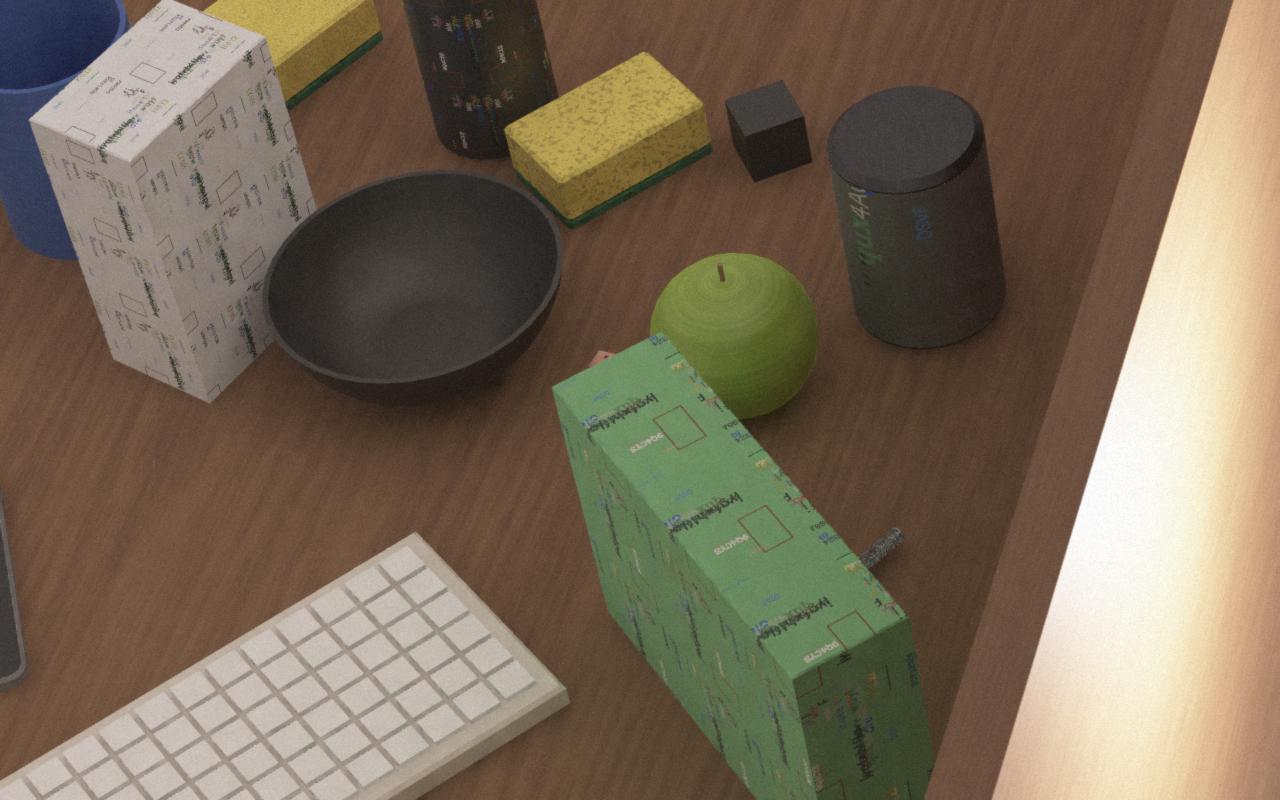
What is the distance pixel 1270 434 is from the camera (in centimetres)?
163.0

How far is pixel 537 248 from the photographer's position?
206.1cm

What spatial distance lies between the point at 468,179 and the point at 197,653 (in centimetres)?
28.8

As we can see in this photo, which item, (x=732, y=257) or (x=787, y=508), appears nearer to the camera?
(x=787, y=508)

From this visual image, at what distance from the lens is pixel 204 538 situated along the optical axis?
2002 mm

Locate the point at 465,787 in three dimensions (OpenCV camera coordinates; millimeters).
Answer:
(-78, 172, 1865)

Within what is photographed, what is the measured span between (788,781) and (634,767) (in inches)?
4.47

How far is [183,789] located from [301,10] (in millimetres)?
517

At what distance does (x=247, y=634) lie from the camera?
1933 mm

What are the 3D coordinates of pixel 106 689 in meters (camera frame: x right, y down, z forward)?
(-0.247, 0.134, 1.943)

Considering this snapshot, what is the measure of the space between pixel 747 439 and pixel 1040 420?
23.5cm

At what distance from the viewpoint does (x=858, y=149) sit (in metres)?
1.955

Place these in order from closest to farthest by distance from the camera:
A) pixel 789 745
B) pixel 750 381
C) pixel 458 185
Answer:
pixel 789 745 < pixel 750 381 < pixel 458 185

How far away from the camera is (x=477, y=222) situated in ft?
6.845

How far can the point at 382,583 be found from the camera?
1938 millimetres

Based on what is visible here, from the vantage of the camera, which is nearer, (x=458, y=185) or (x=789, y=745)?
(x=789, y=745)

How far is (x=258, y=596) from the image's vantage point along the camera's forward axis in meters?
1.969

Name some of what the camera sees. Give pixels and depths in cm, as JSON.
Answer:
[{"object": "bowl", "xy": [415, 286], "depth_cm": 209.4}, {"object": "can", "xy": [917, 216], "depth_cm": 194.6}]
